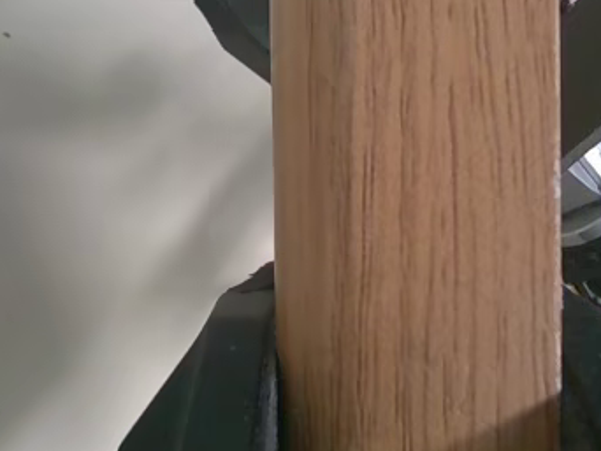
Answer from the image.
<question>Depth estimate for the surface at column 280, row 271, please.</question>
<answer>The camera is 0.075 meters from the surface at column 280, row 271.</answer>
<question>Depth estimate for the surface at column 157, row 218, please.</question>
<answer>The camera is 0.275 meters from the surface at column 157, row 218.</answer>
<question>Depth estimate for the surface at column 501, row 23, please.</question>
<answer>The camera is 0.069 meters from the surface at column 501, row 23.</answer>
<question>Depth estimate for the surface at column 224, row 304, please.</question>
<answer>The camera is 0.085 meters from the surface at column 224, row 304.</answer>
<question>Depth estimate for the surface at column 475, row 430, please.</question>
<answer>The camera is 0.065 meters from the surface at column 475, row 430.</answer>
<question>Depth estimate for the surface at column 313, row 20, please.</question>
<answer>The camera is 0.070 meters from the surface at column 313, row 20.</answer>
